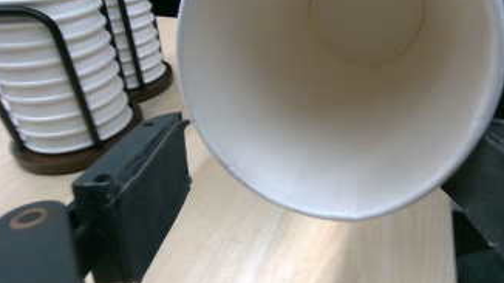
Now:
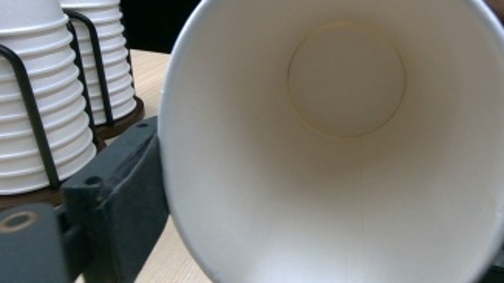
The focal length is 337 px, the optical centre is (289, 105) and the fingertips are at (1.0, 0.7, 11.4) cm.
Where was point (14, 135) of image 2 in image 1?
[58, 98]
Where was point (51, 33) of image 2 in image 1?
out of view
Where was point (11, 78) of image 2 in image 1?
[50, 43]
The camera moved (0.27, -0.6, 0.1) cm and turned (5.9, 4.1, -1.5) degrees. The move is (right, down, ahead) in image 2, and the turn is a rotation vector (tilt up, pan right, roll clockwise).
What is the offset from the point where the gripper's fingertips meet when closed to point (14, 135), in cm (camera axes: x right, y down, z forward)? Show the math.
Match in image 1: (58, 98)
Lens distortion: small
Without the rotation = (58, 98) rotated by (-5.9, -4.1, 1.5) degrees = (20, 127)
Parallax in y = 127 - 135 = -8 px, too small to triangulate
Depth ≈ 23.0 cm
Right of the camera ≈ -19.0 cm
Down from the camera ≈ 2.1 cm
Offset = (right, down, depth) - fingertips = (-19.0, 2.1, 23.0) - (1.0, 0.7, 11.4) = (-20.0, 1.4, 11.6) cm
Between the fingers? no
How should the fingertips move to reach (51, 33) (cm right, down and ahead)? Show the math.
Match in image 1: out of view, so can't triangulate
Depth ≈ 23.5 cm
Right of the camera ≈ -16.8 cm
Down from the camera ≈ -5.1 cm
Offset = (right, down, depth) - fingertips = (-16.8, -5.1, 23.5) - (1.0, 0.7, 11.4) = (-17.8, -5.8, 12.1) cm
Between the fingers? no
